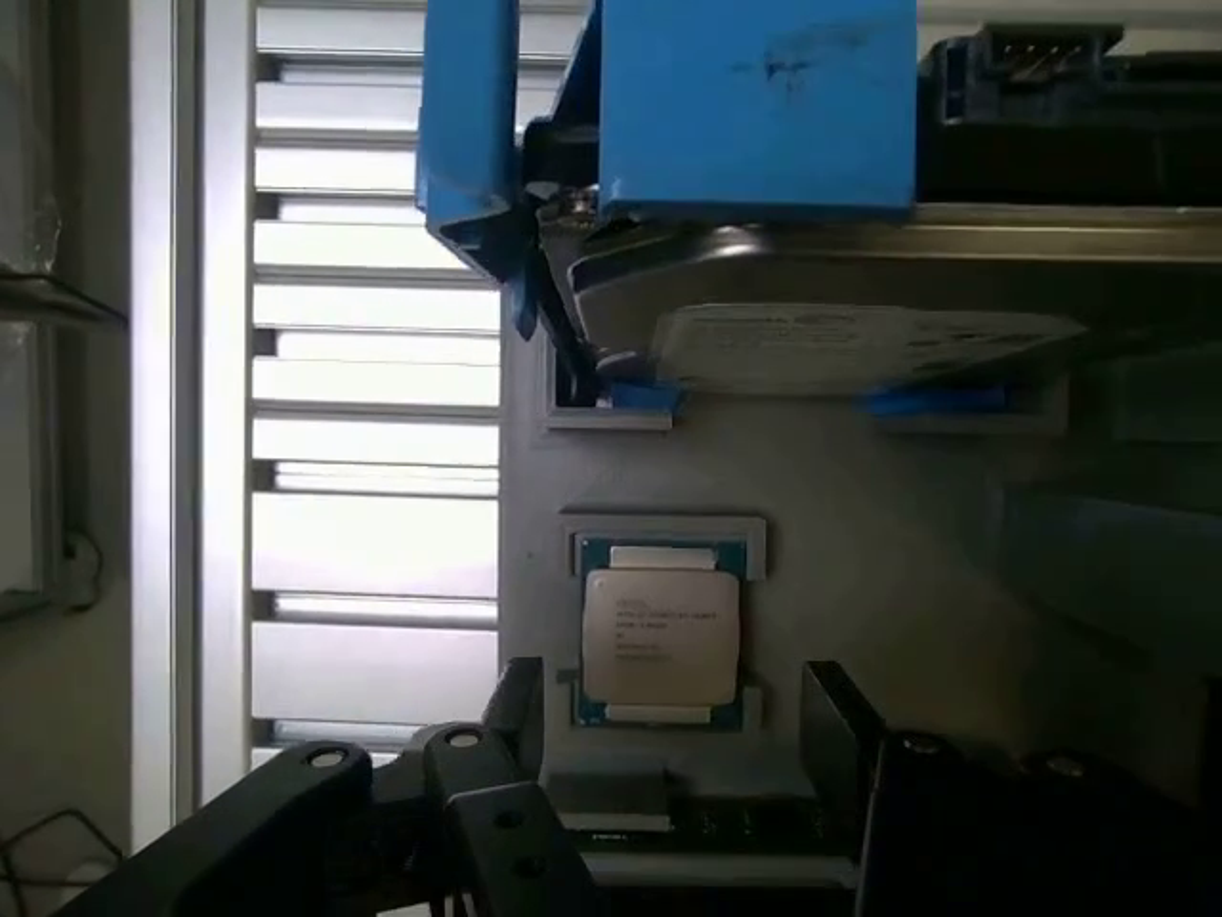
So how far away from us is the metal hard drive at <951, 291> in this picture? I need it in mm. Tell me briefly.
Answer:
About 83 millimeters.
